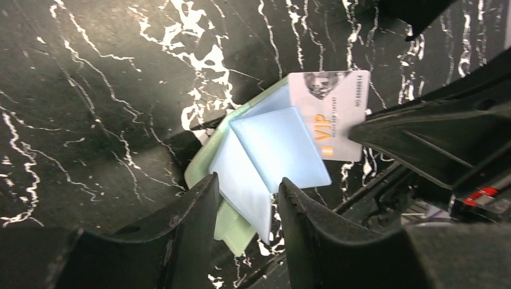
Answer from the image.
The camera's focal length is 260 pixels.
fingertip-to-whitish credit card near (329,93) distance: 87 mm
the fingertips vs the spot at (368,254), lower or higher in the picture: higher
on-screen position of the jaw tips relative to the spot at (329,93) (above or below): below
